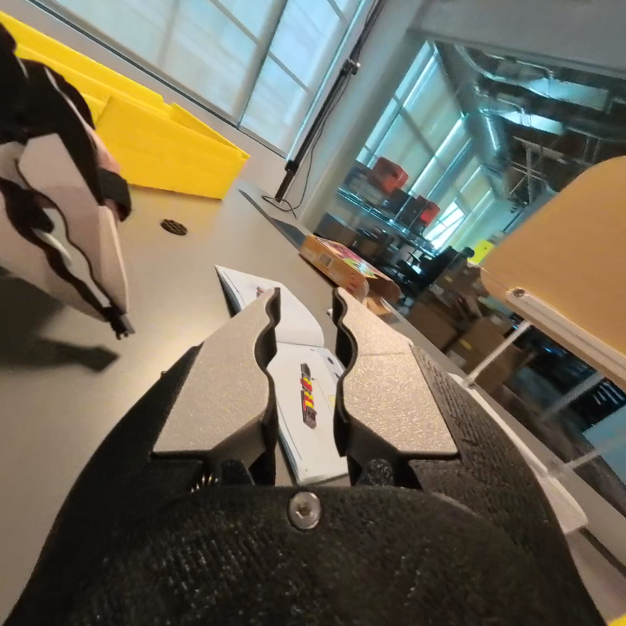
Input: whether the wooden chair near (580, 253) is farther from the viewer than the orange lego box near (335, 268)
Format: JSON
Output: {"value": false}
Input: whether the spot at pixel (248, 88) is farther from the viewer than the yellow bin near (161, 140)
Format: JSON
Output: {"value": true}
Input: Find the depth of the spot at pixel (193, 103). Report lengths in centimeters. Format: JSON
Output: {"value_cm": 252.0}
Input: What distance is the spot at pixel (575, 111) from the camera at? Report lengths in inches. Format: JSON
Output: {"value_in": 127.8}
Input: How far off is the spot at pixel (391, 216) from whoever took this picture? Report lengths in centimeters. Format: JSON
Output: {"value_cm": 474.5}
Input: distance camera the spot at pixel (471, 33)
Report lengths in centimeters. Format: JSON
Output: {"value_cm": 254.1}
